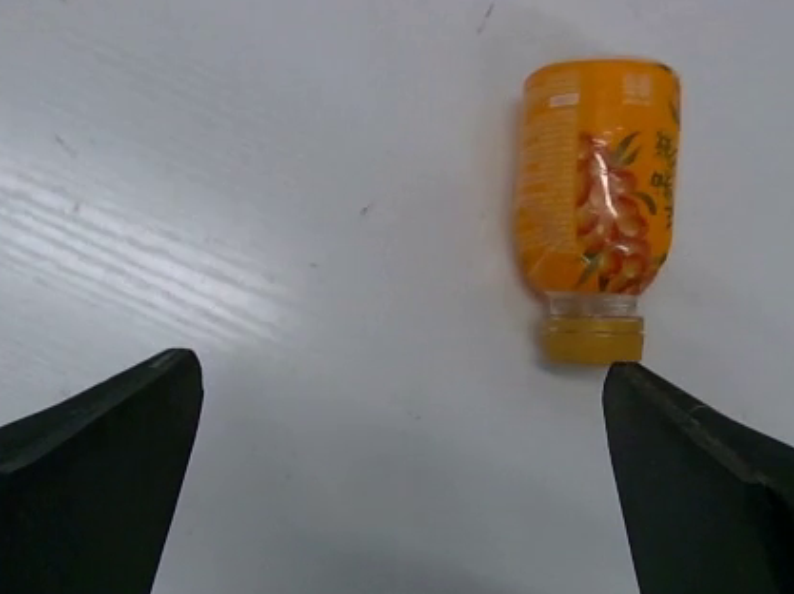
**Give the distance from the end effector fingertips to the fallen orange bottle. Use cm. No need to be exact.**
about 15 cm

